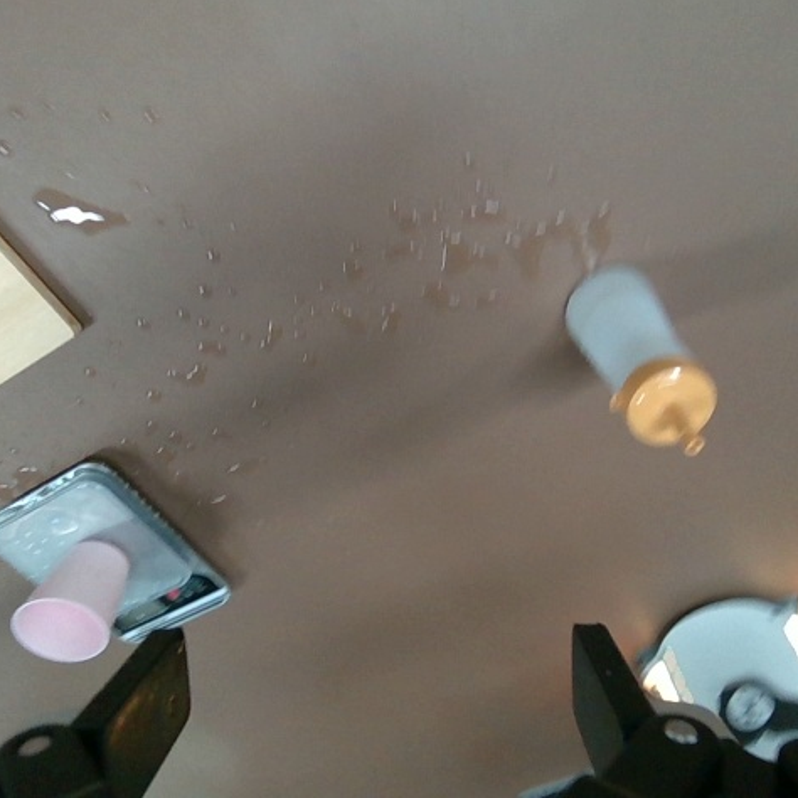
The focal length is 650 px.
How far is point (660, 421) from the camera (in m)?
0.400
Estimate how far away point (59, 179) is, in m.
0.479
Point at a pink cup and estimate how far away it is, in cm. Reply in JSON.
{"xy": [63, 622], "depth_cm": 53.4}
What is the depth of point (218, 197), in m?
0.486
